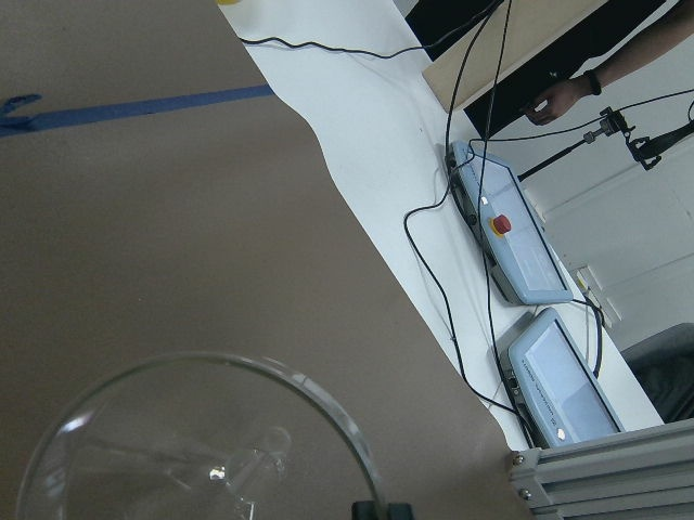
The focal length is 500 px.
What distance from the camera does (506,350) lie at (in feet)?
2.303

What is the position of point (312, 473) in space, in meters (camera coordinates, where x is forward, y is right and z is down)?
(0.273, -0.019, 0.115)

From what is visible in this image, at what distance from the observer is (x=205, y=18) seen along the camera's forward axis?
16.10 inches

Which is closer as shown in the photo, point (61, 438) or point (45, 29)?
point (61, 438)

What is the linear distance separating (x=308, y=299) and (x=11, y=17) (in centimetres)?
23.9

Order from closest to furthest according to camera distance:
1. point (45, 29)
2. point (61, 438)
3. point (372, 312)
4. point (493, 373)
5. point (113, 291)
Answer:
point (61, 438) < point (113, 291) < point (45, 29) < point (372, 312) < point (493, 373)

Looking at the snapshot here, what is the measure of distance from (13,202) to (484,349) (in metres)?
0.566

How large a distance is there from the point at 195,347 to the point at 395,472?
0.154 metres

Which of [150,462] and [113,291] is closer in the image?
[150,462]

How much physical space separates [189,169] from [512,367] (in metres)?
0.525

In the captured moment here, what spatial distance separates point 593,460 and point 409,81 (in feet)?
2.206

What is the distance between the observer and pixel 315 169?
0.413 m

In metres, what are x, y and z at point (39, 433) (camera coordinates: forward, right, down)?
(0.199, -0.122, 0.068)

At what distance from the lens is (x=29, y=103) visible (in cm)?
26.7

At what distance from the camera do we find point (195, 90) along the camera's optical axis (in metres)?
0.361

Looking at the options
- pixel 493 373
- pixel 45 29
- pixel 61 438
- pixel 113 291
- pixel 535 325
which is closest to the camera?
pixel 61 438

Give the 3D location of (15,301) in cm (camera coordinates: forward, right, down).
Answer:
(22.1, -14.6, 1.7)

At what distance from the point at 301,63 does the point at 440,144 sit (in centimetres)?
29.1

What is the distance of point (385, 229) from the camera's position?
614 millimetres

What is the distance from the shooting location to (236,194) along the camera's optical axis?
340mm

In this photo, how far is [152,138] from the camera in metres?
0.314

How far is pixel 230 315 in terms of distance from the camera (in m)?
0.293

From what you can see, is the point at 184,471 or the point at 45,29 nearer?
the point at 184,471
